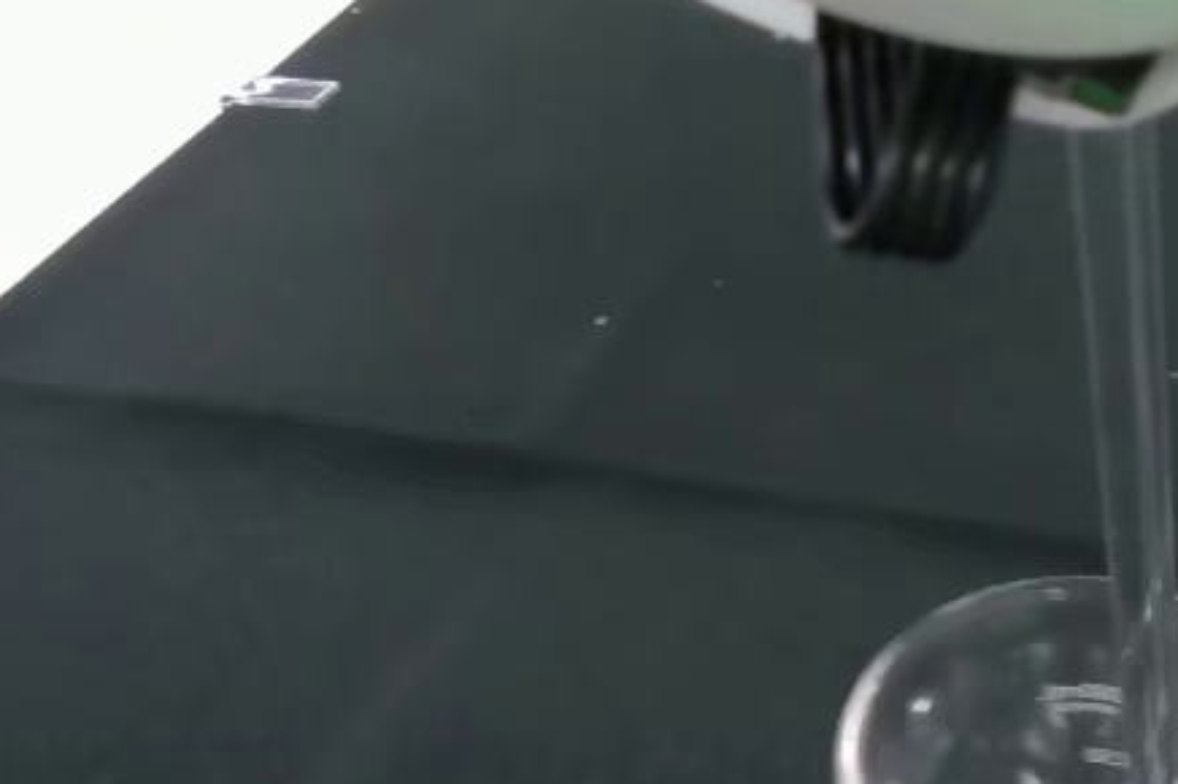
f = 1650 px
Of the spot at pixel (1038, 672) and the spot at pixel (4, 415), the spot at pixel (1038, 672) is higher.
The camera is 28.5 cm above the table.
